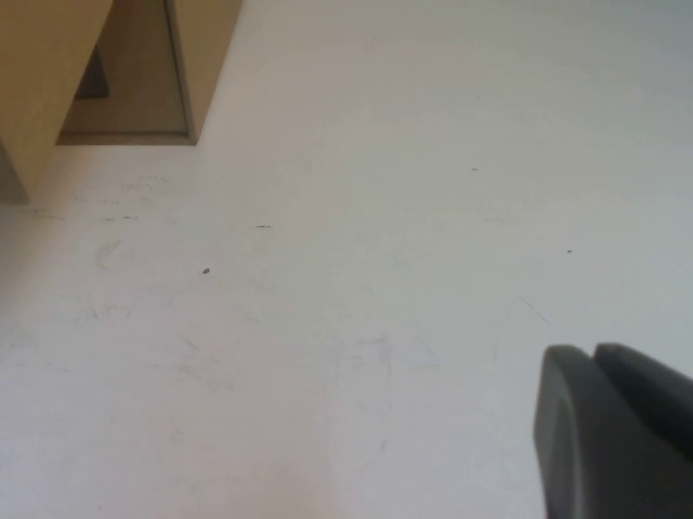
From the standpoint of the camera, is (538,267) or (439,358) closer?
(439,358)

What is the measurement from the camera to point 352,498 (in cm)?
24.4

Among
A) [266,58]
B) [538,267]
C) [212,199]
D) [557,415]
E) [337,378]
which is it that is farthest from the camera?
[266,58]

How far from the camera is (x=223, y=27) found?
549 millimetres

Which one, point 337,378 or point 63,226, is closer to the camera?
point 337,378

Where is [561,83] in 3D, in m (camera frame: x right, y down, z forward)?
(0.173, -0.143, 0.512)

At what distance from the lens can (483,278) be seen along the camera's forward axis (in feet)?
1.11

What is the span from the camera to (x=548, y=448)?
113mm

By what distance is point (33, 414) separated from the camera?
275mm

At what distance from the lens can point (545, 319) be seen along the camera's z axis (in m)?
0.31

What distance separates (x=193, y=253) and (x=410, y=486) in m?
0.18

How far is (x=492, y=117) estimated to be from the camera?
0.47 m

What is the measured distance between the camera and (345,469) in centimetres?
25.3

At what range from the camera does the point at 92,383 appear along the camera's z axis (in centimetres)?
28.8

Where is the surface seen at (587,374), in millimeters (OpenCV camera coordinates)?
(38, 16, 100)

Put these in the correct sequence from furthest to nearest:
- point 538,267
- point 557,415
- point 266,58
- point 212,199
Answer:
point 266,58, point 212,199, point 538,267, point 557,415

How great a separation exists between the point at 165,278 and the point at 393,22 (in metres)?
0.39

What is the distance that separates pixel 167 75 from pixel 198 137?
46 millimetres

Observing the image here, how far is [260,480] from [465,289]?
0.14m

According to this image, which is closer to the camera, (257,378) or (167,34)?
(257,378)

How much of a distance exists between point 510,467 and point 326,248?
0.15 m

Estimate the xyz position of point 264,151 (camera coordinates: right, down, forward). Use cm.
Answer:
(-4.9, -7.8, 44.0)

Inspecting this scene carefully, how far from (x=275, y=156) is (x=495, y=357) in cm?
21.2
